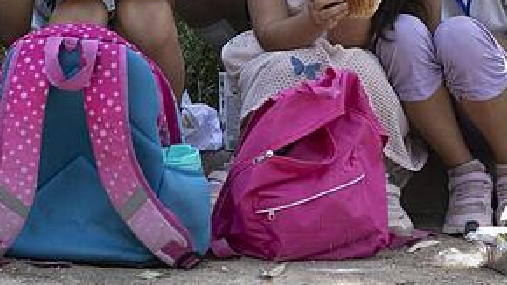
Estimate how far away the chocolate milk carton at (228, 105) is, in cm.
428.1
